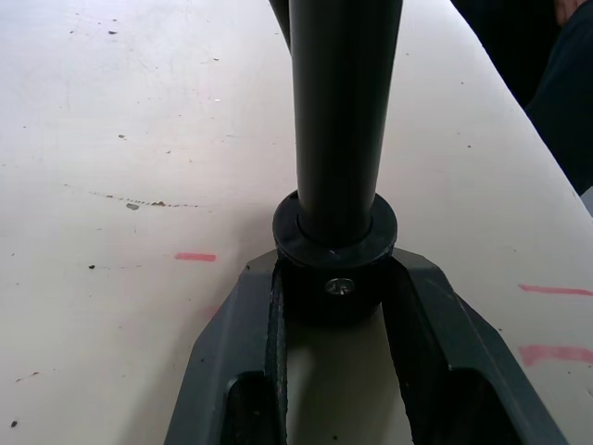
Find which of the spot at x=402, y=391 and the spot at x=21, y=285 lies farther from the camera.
the spot at x=21, y=285
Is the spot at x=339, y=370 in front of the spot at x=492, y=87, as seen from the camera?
yes
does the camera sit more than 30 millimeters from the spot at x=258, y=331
yes
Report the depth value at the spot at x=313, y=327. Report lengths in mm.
~93 millimeters
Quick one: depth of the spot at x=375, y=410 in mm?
~82 millimeters
